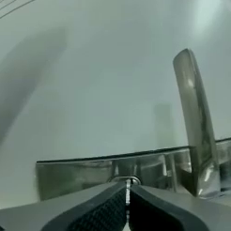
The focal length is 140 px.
Operator: Of the two, the plate seen at x=79, y=172 and point x=191, y=121, which is closest to the camera?
Robot: That's point x=191, y=121.
Operator: Let me know the depth of point x=215, y=183. Measure in centimetres.
Robot: Point x=215, y=183 sits about 8.9 cm away.
Operator: need distance point x=227, y=204 to the plate seen at x=79, y=172
Measure in centimetres.
Robot: approx 18.9 cm
Operator: which is deeper point x=134, y=155 or point x=41, y=87
Robot: The more distant is point x=41, y=87.
